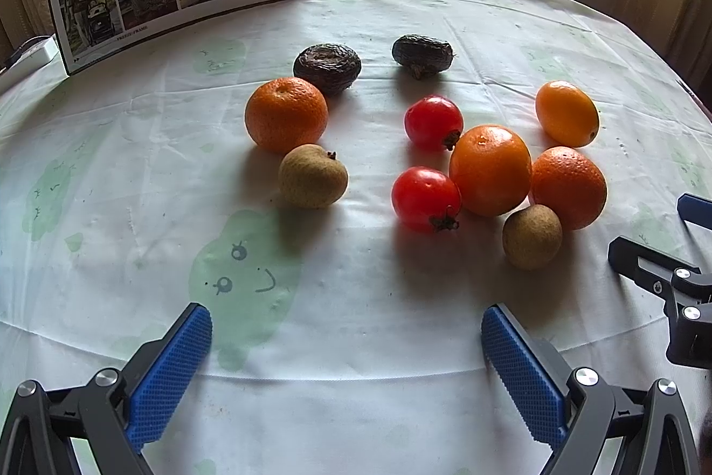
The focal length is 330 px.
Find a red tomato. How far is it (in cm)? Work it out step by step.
Pixel: (426, 199)
Edges: (391, 199), (460, 199)
Apparent size = 460 - 391 = 69 px
Physical size: about 2.6 cm
Distance = focal length * physical size / apparent size = 330 * 2.6 / 69 = 12.4 cm
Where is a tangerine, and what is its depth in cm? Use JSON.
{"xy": [286, 114], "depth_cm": 13.9}
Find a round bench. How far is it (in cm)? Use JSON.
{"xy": [348, 428], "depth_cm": 9.1}
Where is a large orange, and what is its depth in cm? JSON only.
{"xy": [491, 170], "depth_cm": 11.6}
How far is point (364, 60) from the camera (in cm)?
21.5
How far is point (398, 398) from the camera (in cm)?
9.7
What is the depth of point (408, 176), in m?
0.12
